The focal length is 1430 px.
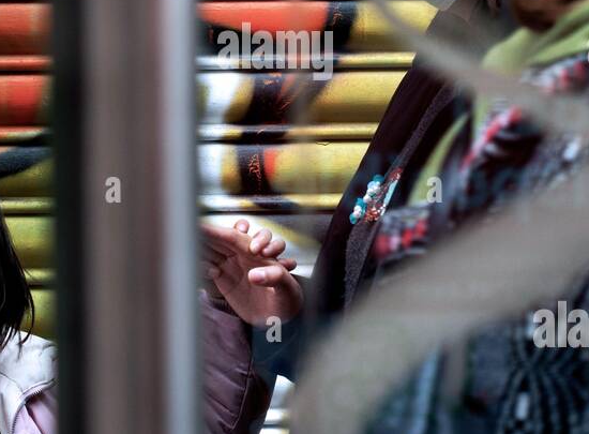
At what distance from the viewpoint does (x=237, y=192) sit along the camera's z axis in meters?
2.13

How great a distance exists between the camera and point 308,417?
212cm

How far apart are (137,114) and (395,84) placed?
0.39 metres

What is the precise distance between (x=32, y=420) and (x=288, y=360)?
39cm

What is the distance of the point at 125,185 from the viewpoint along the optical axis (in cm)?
197

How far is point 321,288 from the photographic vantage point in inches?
84.4

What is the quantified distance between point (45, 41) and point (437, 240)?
640 mm

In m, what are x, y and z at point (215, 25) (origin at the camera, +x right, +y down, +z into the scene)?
(-0.12, -0.28, 2.08)

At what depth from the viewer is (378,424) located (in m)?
2.09

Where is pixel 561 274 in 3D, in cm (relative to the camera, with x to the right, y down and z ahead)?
(38, 8, 204)

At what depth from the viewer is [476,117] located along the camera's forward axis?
2.07 meters

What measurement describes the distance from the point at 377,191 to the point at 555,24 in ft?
1.17

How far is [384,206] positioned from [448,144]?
131 millimetres

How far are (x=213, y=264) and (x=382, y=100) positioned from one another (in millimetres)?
349

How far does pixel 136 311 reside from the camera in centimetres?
197

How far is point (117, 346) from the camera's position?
77.5 inches

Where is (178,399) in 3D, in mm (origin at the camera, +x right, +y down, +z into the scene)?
(-160, 249, 1988)

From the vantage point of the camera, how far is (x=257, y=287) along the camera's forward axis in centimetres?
213
